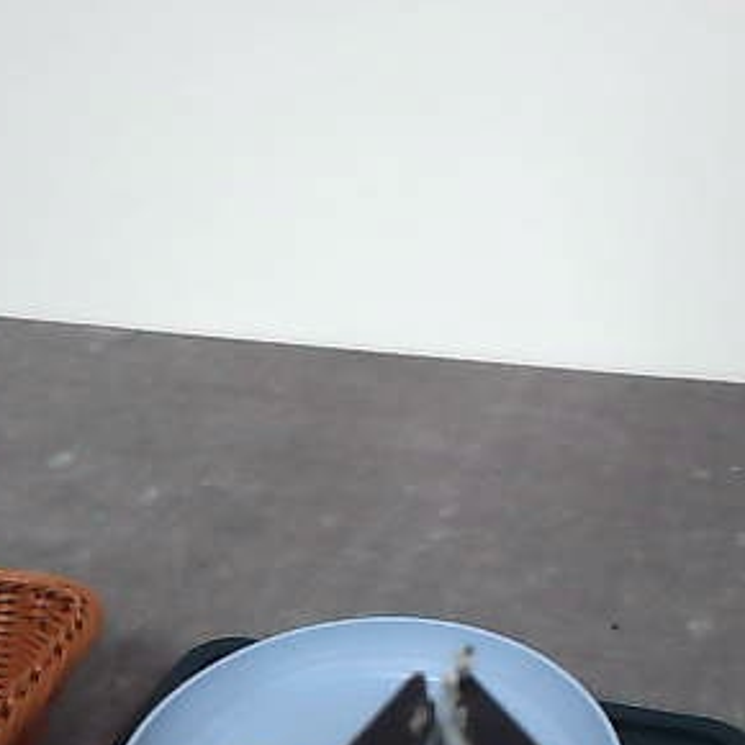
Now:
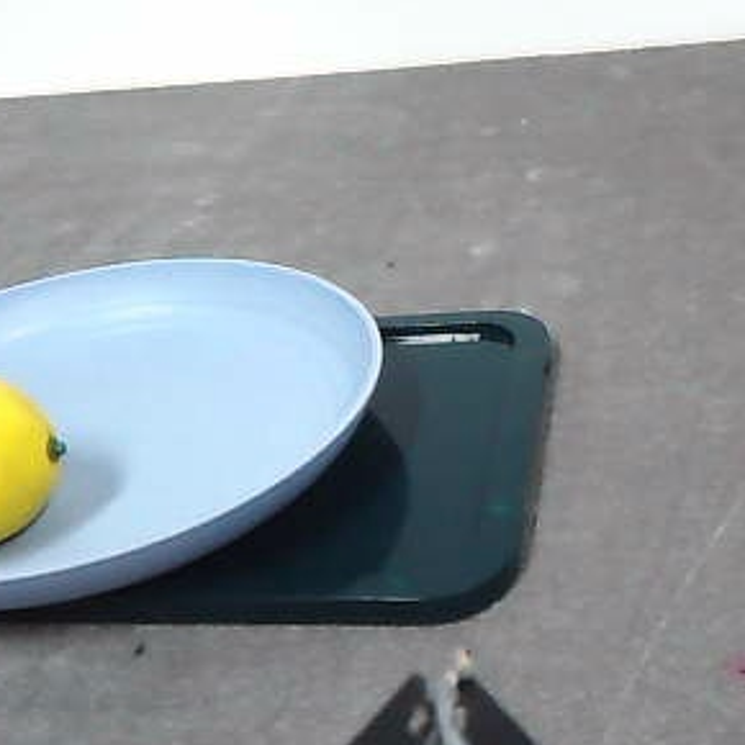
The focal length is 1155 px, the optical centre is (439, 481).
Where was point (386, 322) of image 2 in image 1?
[616, 713]
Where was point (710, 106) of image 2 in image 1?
out of view
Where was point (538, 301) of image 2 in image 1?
out of view
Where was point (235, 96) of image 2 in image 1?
[471, 380]
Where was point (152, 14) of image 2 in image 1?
[409, 296]
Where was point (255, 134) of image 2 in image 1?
[491, 435]
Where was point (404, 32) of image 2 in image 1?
[629, 344]
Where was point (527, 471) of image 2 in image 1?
out of view
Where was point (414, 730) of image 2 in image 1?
on the gripper
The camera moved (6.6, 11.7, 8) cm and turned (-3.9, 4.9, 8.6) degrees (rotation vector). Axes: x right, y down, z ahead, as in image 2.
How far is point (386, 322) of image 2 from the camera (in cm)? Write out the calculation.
Match in image 1: (616, 713)
Lens distortion: small
Without the rotation = (616, 713) rotated by (3.9, -4.9, -8.6) degrees = (541, 609)
Parallax in y = 609 - 322 = 287 px
Pixels from centre = 609 - 481 = 128 px
Depth = (focal length * move down - pixels from centre * move ahead) / parallax = (1155 * 11.7 - 128 * 8) / 287 = (13513.5 - 1024) / 287 = 12489.5 / 287 = 43.5 cm
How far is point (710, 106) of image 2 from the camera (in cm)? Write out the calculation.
Match in image 1: out of view, so can't triangulate
Depth by eye ~ 61.3 cm
